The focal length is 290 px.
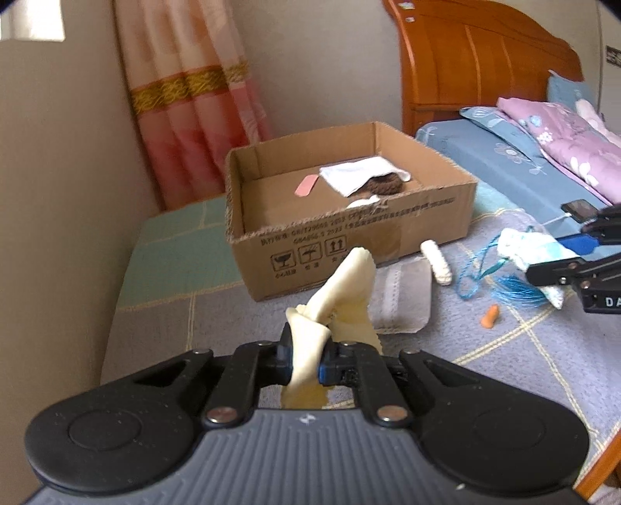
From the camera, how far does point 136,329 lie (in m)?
0.262

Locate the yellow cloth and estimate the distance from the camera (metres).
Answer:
[341,298], 0.136 metres

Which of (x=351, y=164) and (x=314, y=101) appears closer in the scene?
(x=351, y=164)

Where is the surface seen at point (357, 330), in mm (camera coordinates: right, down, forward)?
(25, 34, 140)

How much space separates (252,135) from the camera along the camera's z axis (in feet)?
2.229

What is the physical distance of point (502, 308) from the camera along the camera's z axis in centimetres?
22.7

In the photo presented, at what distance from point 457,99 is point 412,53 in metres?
0.278

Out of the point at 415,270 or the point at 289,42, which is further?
the point at 289,42

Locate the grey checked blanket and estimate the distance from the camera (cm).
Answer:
(163,334), 25.6 cm

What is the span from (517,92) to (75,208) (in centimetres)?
167.3

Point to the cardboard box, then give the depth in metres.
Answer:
(349,236), 0.251 metres

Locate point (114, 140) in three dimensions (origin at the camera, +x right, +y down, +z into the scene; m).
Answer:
(-0.362, -0.225, 0.419)

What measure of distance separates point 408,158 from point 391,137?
0.182ft

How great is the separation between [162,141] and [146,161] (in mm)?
67

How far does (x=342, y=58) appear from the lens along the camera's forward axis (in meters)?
0.914

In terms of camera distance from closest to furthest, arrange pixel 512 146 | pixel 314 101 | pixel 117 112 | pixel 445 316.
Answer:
pixel 445 316 → pixel 117 112 → pixel 512 146 → pixel 314 101

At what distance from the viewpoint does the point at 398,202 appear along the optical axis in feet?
0.790

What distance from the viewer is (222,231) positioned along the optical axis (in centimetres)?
37.1

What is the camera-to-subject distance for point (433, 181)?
0.334 meters

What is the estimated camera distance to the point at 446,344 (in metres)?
0.213
